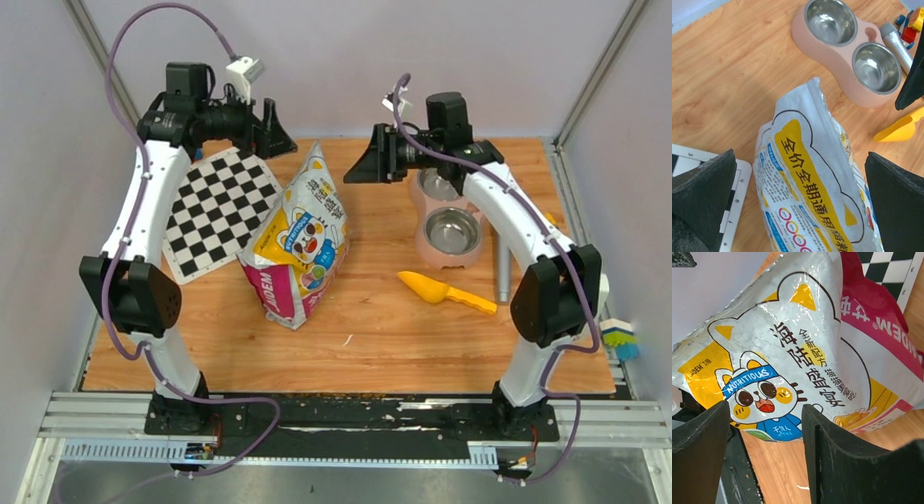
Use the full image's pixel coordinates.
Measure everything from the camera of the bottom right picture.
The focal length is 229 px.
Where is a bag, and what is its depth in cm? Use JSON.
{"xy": [789, 358], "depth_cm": 22.7}
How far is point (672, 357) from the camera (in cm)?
28.5
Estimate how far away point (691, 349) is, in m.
0.27
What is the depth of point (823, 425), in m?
0.10
